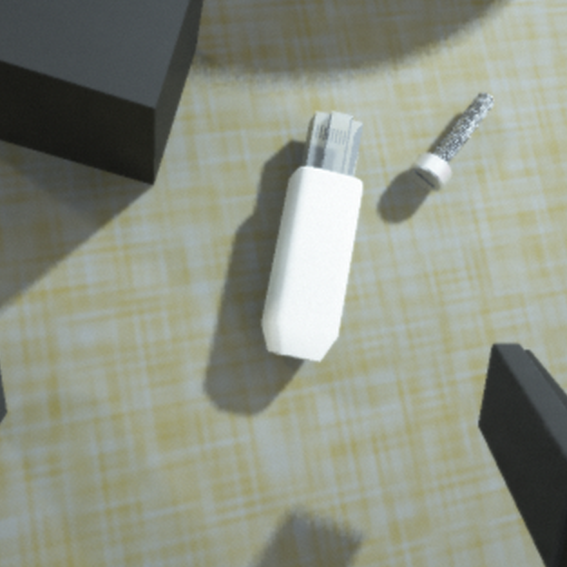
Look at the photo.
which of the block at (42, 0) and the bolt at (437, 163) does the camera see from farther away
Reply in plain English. Of the block at (42, 0) and the bolt at (437, 163), the more remote from the camera is the bolt.
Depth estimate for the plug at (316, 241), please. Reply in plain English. The range from the camera to the plug at (316, 241) is 134 mm.
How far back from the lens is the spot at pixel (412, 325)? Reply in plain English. The camera sees the spot at pixel (412, 325) at a depth of 151 mm.
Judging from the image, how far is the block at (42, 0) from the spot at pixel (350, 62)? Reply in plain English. Straight-line distance, the block at (42, 0) to the spot at pixel (350, 62): 84 mm.
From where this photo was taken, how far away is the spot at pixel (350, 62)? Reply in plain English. Measured from the camera, the spot at pixel (350, 62) is 155 mm away.
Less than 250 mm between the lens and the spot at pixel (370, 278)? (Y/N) Y
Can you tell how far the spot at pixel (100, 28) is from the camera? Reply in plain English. Measured from the camera, the spot at pixel (100, 28) is 95 mm away.
